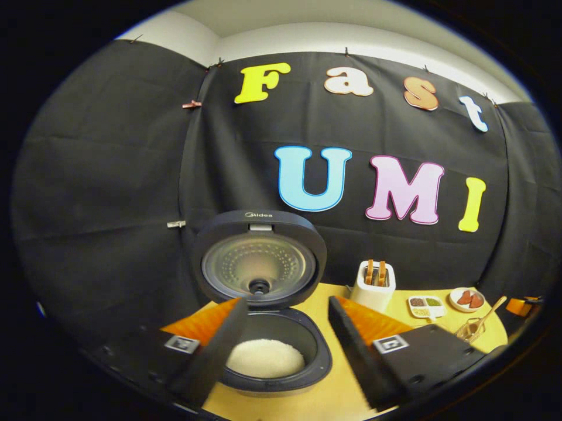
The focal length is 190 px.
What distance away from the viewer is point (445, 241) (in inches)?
24.16

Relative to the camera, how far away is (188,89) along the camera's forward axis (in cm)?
76.8

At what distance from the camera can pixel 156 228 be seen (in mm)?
727

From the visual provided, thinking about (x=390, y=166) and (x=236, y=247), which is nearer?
(x=236, y=247)

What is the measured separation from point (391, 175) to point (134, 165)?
110.4 cm

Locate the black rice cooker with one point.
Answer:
(318, 356)

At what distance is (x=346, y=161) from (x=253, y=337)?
0.774 meters

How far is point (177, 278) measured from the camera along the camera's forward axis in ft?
2.660

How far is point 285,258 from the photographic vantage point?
0.977 feet

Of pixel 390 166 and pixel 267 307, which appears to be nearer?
pixel 267 307

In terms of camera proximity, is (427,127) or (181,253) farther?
(181,253)

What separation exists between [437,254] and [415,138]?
629 mm

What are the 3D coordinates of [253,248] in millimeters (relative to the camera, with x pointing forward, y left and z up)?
(280, 42, -66)

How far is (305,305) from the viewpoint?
57.7 centimetres

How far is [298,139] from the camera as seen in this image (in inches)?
30.71

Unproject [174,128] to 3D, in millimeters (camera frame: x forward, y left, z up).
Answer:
(772, 558, 487)

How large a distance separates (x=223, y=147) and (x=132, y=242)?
0.663 metres

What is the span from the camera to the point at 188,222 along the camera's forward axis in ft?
2.923
